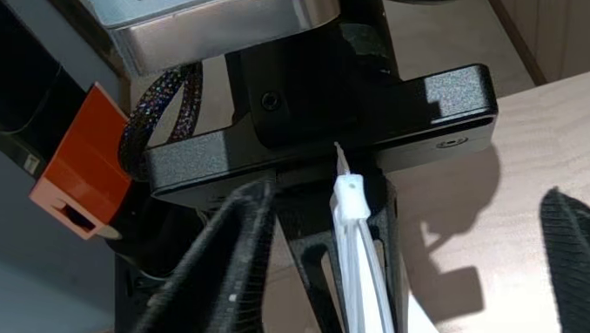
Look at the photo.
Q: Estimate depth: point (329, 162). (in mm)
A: Somewhere near 196 millimetres.
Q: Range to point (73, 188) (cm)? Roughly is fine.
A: Its depth is about 44 centimetres.
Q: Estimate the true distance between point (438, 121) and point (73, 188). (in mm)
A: About 332 millimetres, straight-line.
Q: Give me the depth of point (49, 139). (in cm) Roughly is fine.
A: 41 centimetres from the camera.
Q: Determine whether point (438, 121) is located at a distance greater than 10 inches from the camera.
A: no
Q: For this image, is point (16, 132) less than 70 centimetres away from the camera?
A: yes
